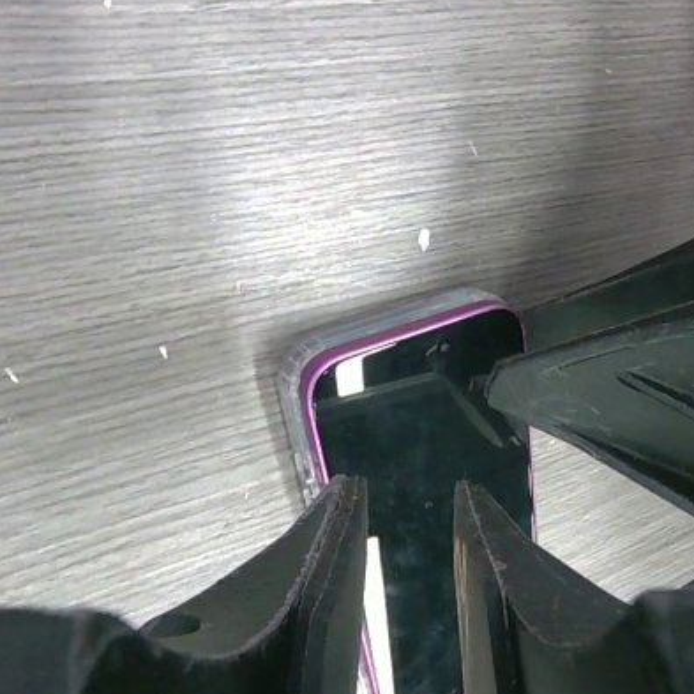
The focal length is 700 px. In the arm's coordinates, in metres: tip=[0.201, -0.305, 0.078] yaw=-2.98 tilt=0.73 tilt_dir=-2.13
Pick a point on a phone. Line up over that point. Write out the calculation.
Phone: at (384, 405)
Going straight down, the gripper lands at: (316, 426)
Error right in the image: about 0.020 m
Error up in the image: about 0.003 m
Image right, in the arm's axes = (cos(yaw), sin(yaw)) = (cos(-2.98), sin(-2.98)) = (-0.987, -0.161)
Image up, in the arm's axes = (-sin(yaw), cos(yaw)) = (0.161, -0.987)
Move = error right * image right + error up * image up = 0.020 * (-0.987, -0.161) + 0.003 * (0.161, -0.987) = (-0.019, -0.006) m
Target = tip + move = (0.201, -0.305) + (-0.019, -0.006) = (0.182, -0.311) m
Distance to move = sqrt((-0.019)^2 + (-0.006)^2) = 0.01992 m
Lined up already (within 0.02 m)? 0.01992 < 0.02, so yes
